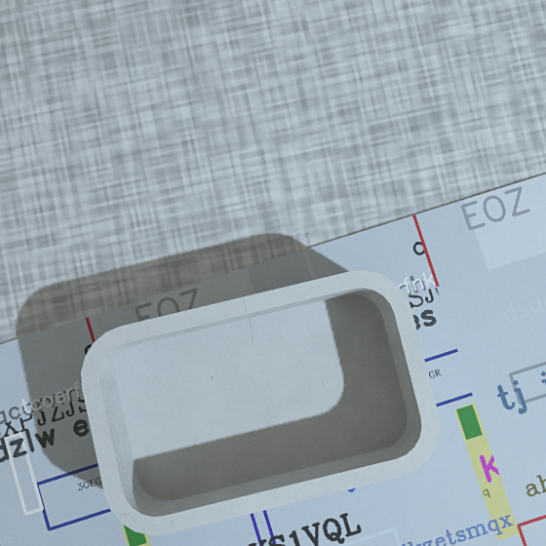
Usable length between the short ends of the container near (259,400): 6 inches
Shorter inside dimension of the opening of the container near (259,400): 3 inches
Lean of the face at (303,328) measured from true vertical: 90°
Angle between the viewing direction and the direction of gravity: 6°
